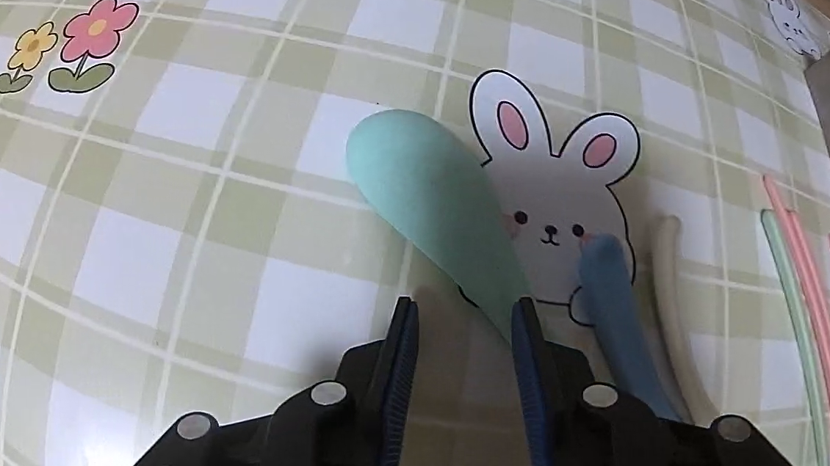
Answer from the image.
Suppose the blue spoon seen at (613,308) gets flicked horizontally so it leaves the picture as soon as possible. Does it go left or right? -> right
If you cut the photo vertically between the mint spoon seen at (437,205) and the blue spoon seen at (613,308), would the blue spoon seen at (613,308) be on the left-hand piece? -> no
